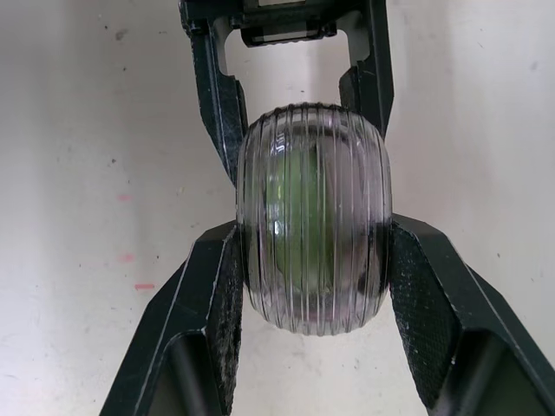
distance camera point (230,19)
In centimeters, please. 11 centimeters
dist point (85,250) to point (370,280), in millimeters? 171 millimeters
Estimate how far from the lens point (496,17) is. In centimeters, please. 19 centimeters
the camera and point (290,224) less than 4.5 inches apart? yes
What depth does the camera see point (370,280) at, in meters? 0.09 meters
